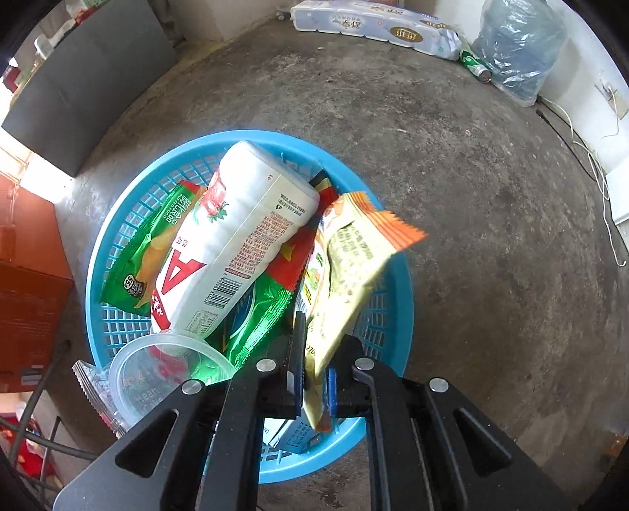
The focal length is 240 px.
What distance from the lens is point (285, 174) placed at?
0.114 m

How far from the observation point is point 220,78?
47.4 cm

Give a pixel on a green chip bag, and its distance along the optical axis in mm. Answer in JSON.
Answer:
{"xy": [153, 251], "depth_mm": 164}

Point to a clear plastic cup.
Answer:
(157, 373)

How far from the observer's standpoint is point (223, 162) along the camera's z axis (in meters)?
0.117

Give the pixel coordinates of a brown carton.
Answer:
(28, 283)

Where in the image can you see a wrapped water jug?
[519, 47]

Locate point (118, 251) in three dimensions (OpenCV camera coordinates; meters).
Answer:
(-0.176, -0.008, 0.166)

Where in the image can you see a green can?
[475,65]

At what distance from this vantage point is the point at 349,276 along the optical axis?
83 millimetres

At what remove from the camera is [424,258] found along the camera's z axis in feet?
1.117

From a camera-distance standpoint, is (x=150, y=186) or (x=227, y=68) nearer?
(x=150, y=186)

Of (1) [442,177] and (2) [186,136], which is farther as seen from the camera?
(2) [186,136]

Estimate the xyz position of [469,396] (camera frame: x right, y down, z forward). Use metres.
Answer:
(0.254, 0.221, 0.285)

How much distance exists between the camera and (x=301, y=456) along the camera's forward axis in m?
0.111

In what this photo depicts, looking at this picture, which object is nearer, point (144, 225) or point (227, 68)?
point (144, 225)

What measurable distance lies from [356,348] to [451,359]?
0.309 metres

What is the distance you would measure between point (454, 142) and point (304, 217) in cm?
43.5

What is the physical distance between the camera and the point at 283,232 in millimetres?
133

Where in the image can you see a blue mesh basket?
(397, 299)

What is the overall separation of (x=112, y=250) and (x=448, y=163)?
20.05 inches

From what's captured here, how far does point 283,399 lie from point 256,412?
11 millimetres

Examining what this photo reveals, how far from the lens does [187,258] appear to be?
12.8 centimetres
